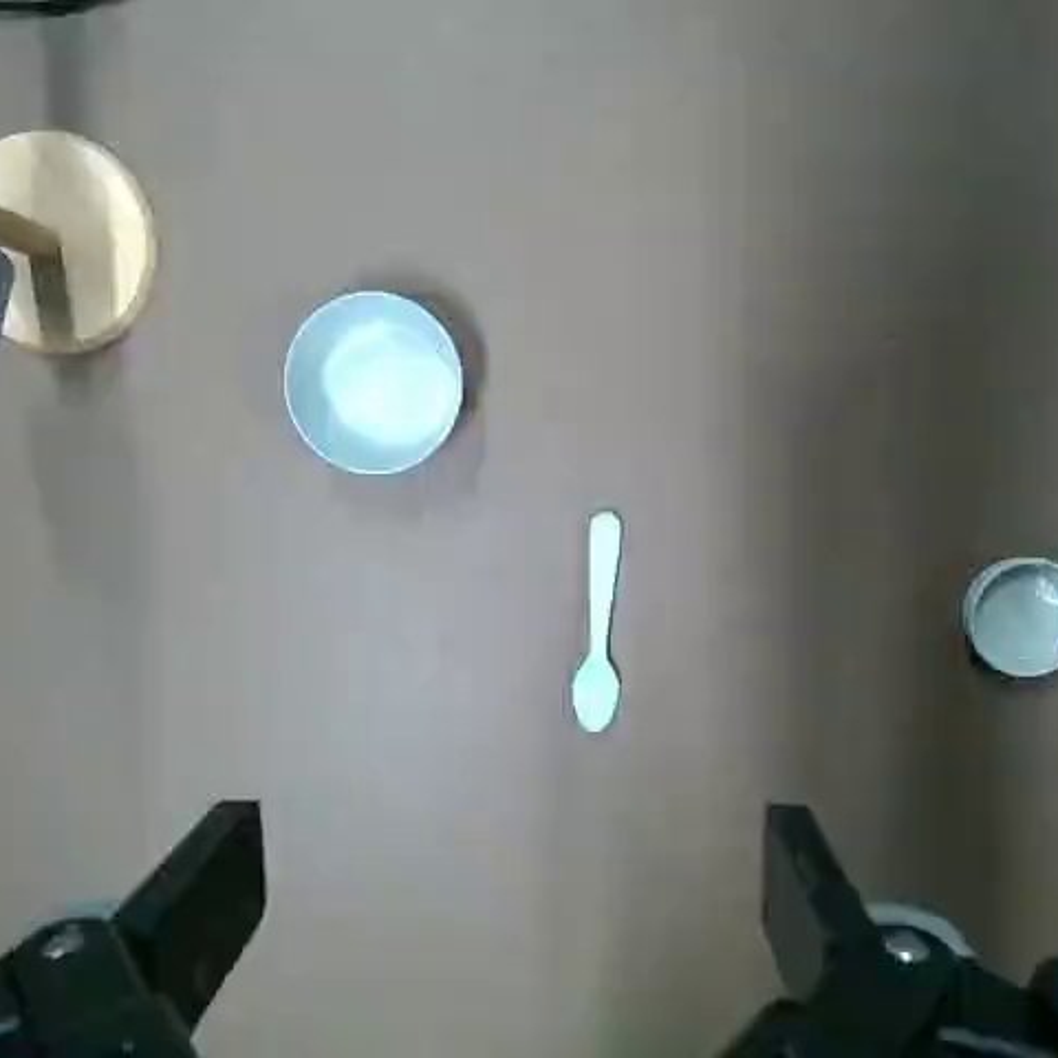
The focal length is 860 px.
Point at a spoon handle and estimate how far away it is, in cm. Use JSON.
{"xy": [607, 530], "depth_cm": 61.5}
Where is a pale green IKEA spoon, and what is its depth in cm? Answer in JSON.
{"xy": [596, 677], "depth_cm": 62.6}
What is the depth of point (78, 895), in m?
0.670
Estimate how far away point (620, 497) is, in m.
0.614
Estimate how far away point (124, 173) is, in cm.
59.7
